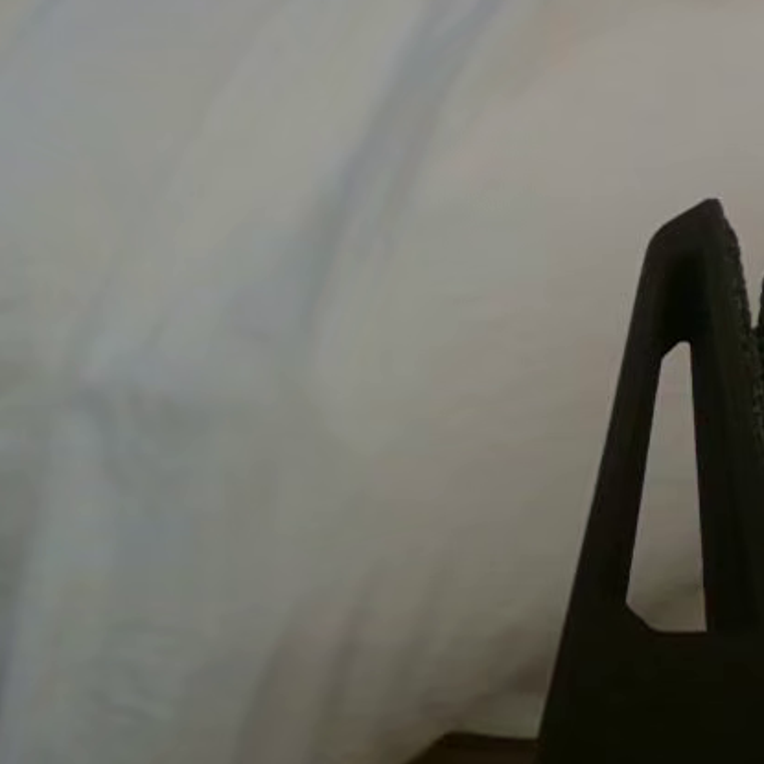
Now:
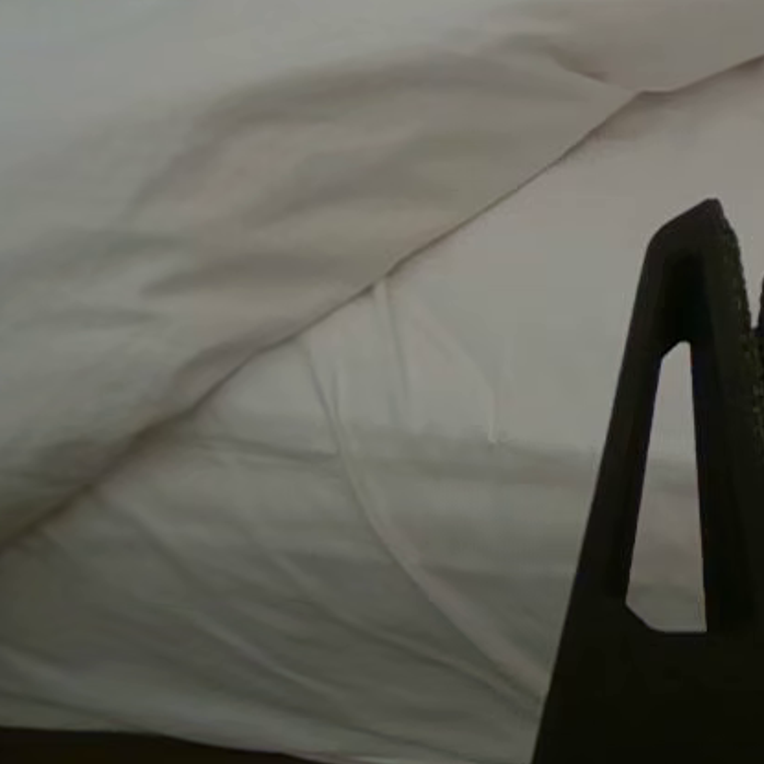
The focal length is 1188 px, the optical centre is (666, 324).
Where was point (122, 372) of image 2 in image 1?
out of view
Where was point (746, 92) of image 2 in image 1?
out of view
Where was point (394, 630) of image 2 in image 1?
out of view
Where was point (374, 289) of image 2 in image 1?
out of view
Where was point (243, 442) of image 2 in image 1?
out of view
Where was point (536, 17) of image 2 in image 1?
out of view
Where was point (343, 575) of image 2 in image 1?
out of view
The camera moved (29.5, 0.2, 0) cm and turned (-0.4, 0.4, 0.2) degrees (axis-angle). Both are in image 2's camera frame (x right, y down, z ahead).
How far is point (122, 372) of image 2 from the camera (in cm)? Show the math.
Match in image 1: out of view, so can't triangulate
Estimated depth ≈ 43.1 cm
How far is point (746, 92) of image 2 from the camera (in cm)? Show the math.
Match in image 1: out of view, so can't triangulate
Estimated depth ≈ 56.6 cm
